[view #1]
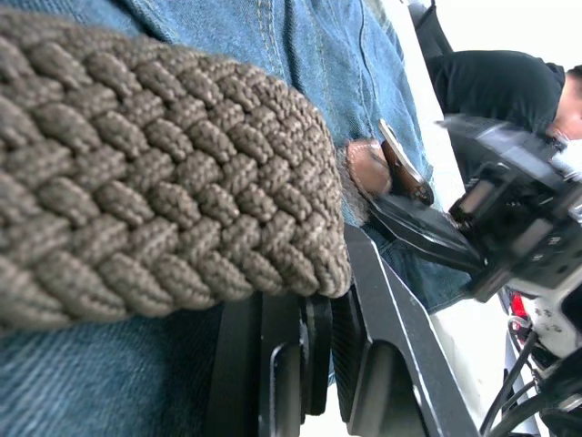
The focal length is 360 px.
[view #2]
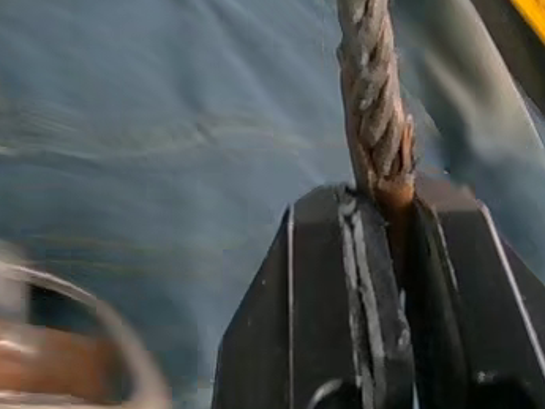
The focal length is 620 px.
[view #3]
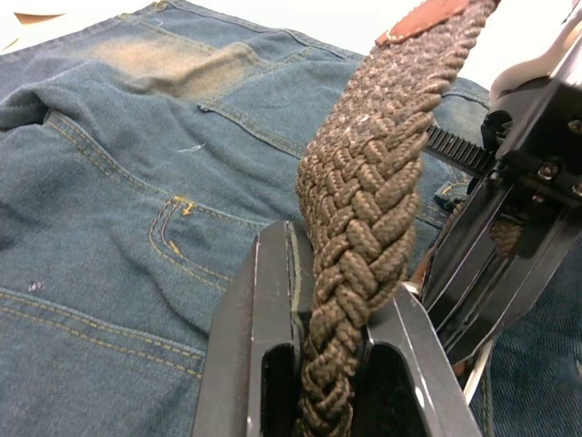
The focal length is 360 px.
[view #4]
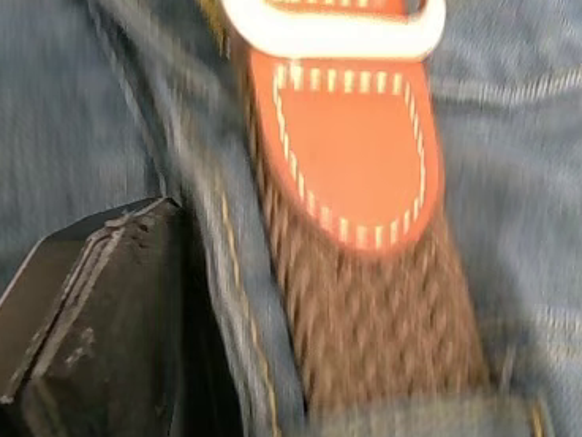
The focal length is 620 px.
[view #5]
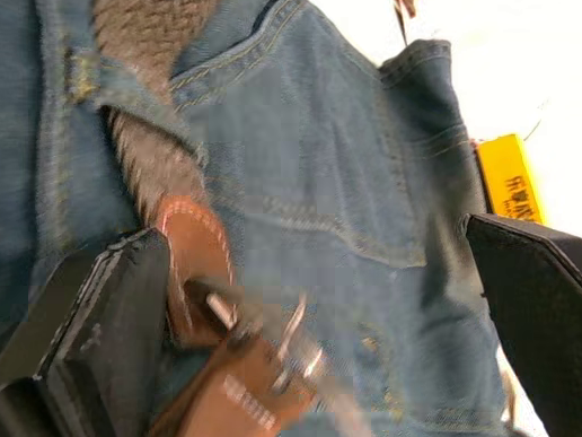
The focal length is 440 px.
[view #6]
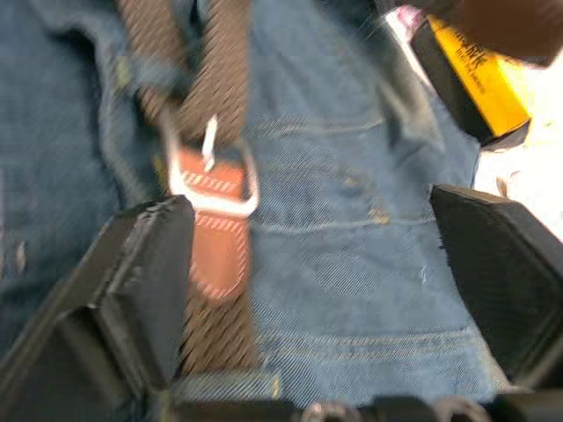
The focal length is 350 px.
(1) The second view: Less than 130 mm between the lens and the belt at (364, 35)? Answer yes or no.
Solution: yes
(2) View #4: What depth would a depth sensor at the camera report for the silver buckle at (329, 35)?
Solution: 99 mm
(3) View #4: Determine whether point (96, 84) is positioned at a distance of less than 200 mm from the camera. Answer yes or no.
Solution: yes
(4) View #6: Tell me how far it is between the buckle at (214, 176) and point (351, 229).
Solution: 110 mm
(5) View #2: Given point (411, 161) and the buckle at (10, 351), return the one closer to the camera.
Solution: point (411, 161)
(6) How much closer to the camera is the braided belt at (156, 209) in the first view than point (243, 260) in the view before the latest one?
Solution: 95 mm
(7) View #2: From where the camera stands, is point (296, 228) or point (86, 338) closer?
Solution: point (296, 228)
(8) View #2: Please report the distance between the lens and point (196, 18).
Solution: 247 mm
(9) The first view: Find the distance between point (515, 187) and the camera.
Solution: 161 mm
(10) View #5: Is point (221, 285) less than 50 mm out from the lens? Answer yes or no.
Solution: no
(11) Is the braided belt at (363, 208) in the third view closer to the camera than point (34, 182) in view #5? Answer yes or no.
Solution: yes
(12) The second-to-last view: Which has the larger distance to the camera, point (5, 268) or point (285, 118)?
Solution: point (285, 118)
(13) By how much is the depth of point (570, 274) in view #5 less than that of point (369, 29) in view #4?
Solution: 31 mm
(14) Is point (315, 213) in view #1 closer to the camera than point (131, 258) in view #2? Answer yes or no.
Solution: yes
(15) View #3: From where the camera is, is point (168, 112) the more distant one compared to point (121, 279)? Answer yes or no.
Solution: yes
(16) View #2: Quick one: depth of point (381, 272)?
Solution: 71 mm
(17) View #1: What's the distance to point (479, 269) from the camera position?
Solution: 178 mm
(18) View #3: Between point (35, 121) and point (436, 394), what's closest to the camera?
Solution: point (436, 394)
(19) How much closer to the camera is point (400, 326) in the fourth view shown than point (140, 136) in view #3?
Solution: 155 mm
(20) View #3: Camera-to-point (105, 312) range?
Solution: 168 mm
